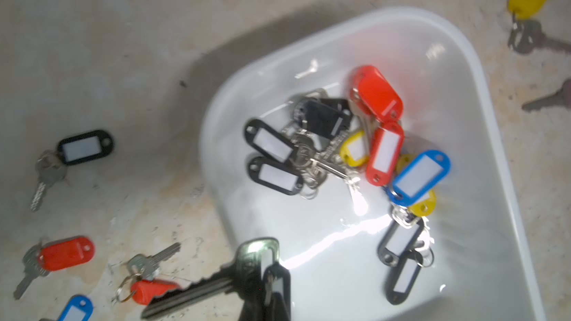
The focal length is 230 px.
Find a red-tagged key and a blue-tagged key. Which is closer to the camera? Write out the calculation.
Red-tagged key: at (64, 254), depth ≈ 20.4 cm
Blue-tagged key: at (427, 170), depth ≈ 17.1 cm
Depths: 17.1 < 20.4
Closer: blue-tagged key
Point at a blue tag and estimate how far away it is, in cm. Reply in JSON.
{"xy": [77, 311], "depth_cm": 21.0}
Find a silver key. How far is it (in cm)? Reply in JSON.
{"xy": [50, 169], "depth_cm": 20.0}
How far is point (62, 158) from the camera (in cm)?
19.8
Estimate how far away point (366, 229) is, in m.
0.197
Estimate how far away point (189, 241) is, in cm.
20.4
